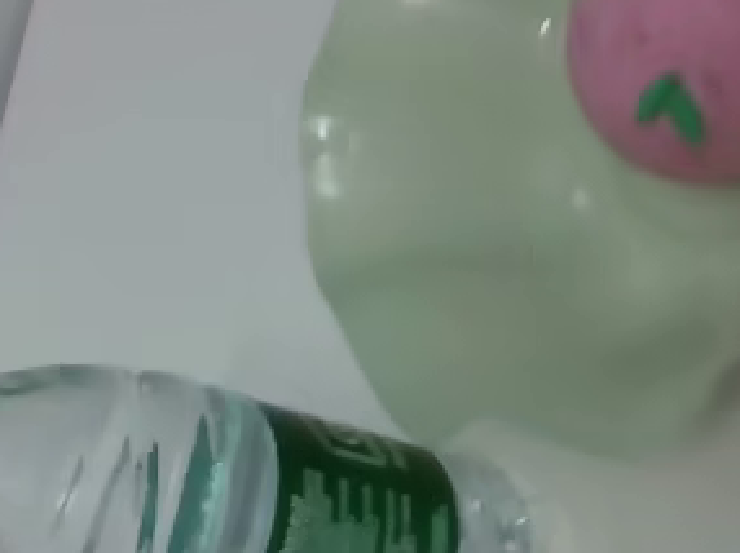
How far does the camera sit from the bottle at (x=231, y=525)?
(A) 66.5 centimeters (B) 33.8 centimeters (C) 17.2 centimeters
B
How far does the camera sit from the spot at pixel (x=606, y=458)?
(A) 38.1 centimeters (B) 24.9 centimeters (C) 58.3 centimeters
A
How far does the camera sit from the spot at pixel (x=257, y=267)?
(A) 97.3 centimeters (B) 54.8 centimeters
B
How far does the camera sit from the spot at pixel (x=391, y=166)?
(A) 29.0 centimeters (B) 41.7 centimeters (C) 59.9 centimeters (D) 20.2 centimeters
B
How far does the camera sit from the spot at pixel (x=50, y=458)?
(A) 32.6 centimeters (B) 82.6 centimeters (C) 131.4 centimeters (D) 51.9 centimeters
A
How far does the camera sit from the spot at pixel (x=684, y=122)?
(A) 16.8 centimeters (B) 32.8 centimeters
B
